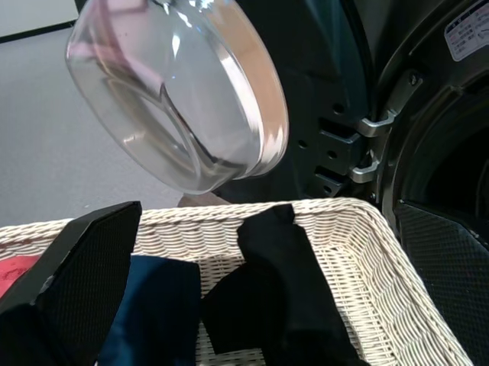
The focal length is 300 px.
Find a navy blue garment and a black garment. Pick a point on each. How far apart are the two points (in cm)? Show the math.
Navy blue garment: at (155, 327), depth ≈ 25.8 cm
Black garment: at (273, 305), depth ≈ 28.1 cm
Difference across the image ≈ 10.6 cm
Depth difference = 28.1 − 25.8 = 2.3 cm
Straight-line distance = √(difference across the image² + depth difference²) = √(10.6² + 2.3²) = 10.8 cm
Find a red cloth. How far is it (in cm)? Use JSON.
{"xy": [14, 267], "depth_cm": 28.9}
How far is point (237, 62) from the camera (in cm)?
26.1
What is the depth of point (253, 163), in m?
0.330
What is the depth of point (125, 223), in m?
0.092
